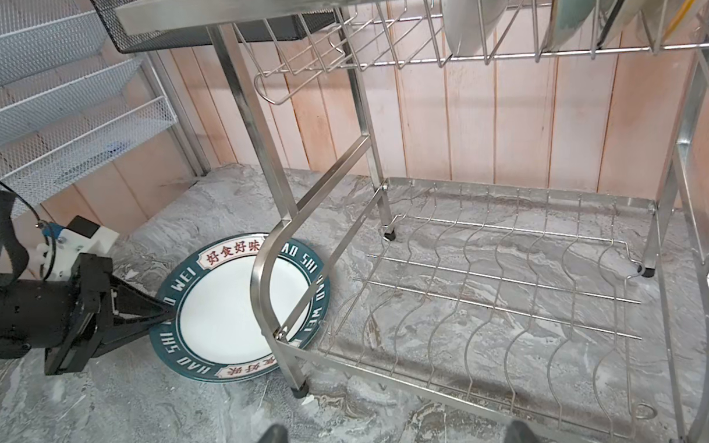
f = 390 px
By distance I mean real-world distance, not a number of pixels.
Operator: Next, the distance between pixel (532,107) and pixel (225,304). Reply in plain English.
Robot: About 460 millimetres, straight-line.
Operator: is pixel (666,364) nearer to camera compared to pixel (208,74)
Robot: Yes
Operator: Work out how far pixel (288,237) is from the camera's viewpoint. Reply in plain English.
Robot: 365 millimetres, roughly.
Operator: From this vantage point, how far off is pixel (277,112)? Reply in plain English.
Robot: I'd estimate 762 millimetres.
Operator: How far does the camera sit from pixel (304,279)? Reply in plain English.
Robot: Maybe 532 millimetres.
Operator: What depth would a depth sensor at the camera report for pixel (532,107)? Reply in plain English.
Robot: Roughly 502 millimetres.
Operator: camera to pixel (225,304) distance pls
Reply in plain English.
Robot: 496 millimetres from the camera.
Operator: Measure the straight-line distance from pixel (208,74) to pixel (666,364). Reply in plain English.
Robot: Somewhere around 826 millimetres.
